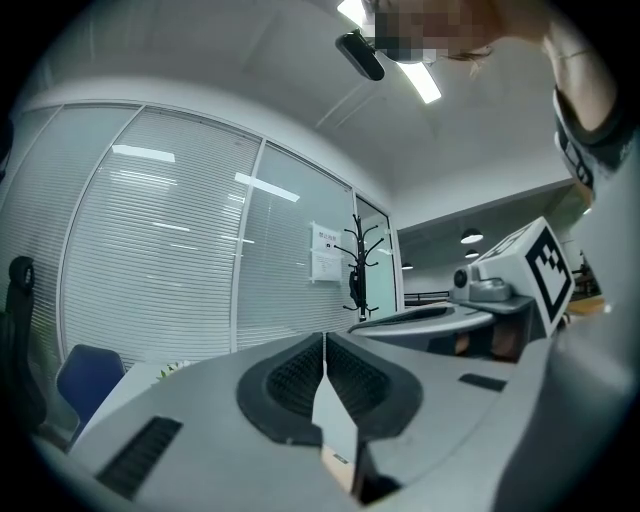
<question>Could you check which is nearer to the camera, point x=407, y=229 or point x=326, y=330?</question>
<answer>Point x=326, y=330.</answer>
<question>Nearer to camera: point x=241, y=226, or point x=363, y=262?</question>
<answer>Point x=241, y=226.</answer>
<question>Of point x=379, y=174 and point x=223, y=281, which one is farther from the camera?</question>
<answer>Point x=379, y=174.</answer>
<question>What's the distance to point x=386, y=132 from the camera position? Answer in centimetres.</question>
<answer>188.1 cm.</answer>
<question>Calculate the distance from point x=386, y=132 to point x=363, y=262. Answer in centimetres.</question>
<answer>230.5 cm.</answer>
